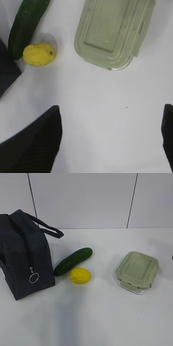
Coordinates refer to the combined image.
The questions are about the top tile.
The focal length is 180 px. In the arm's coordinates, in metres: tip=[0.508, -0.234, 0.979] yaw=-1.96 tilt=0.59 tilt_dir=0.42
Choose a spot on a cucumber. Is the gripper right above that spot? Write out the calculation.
Cucumber: pixel (28, 22)
Where the gripper would land: (161, 90)
Gap right in the image ≈ -0.263 m
Gap up in the image ≈ 0.132 m
Image right, in the arm's axes = (cos(yaw), sin(yaw)) = (cos(-1.96), sin(-1.96)) = (-0.379, -0.925)
Image up, in the arm's axes = (-sin(yaw), cos(yaw)) = (0.925, -0.379)
Move = gap right · image right + gap up · image up = -0.263 · (-0.379, -0.925) + 0.132 · (0.925, -0.379) = (0.222, 0.193) m
Goal = tip + move = (0.508, -0.234) + (0.222, 0.193) = (0.730, -0.041) m
Length of the move = √(0.222² + 0.193²) = 0.294 m
Lined up (within 0.02 m)? 0.294 ≥ 0.02, so no
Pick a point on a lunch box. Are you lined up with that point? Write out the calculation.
Lunch box: pixel (113, 29)
Where the gripper would land: (161, 90)
Gap right in the image ≈ -0.058 m
Gap up in the image ≈ 0.092 m
Image right, in the arm's axes = (cos(yaw), sin(yaw)) = (cos(-1.96), sin(-1.96)) = (-0.379, -0.925)
Image up, in the arm's axes = (-sin(yaw), cos(yaw)) = (0.925, -0.379)
Move = gap right · image right + gap up · image up = -0.058 · (-0.379, -0.925) + 0.092 · (0.925, -0.379) = (0.107, 0.019) m
Goal = tip + move = (0.508, -0.234) + (0.107, 0.019) = (0.615, -0.215) m
Length of the move = √(0.107² + 0.019²) = 0.109 m
Lined up (within 0.02 m)? 0.109 ≥ 0.02, so no
